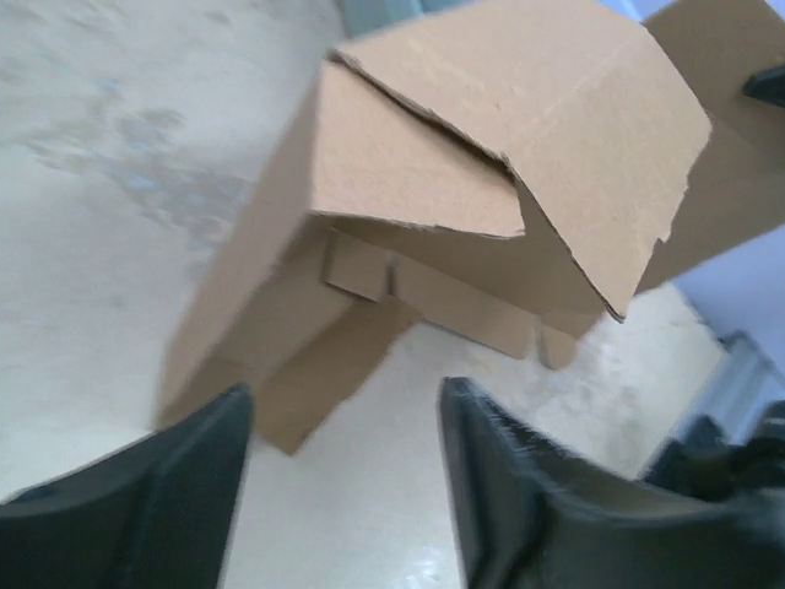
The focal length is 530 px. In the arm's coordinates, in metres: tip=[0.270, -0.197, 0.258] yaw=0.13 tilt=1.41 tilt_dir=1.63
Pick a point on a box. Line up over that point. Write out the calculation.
Box: pixel (498, 146)
Going straight down, the gripper lands at: (209, 517)
Gap right in the image ~ 0.039 m
Gap up in the image ~ 0.085 m
Image right, in the arm's axes = (cos(yaw), sin(yaw)) = (cos(0.13), sin(0.13)) = (0.992, 0.130)
Image up, in the arm's axes = (-sin(yaw), cos(yaw)) = (-0.130, 0.992)
Move = gap right * image right + gap up * image up = 0.039 * (0.992, 0.130) + 0.085 * (-0.130, 0.992) = (0.028, 0.089) m
Goal = tip + move = (0.270, -0.197) + (0.028, 0.089) = (0.298, -0.108) m
Length of the move = sqrt(0.028**2 + 0.089**2) = 0.093 m
Lined up before the move (within 0.02 m)? 0.093 >= 0.02, so no
